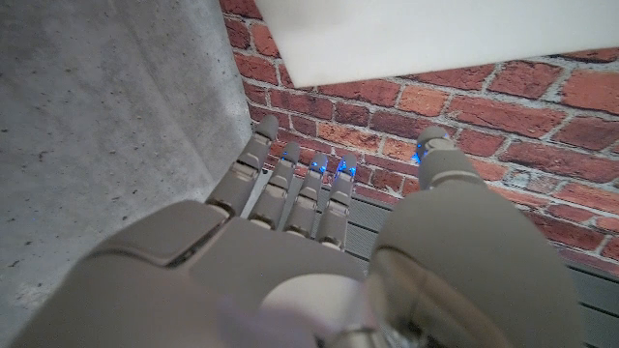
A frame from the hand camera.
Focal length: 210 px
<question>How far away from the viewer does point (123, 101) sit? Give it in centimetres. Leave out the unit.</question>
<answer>39.5</answer>
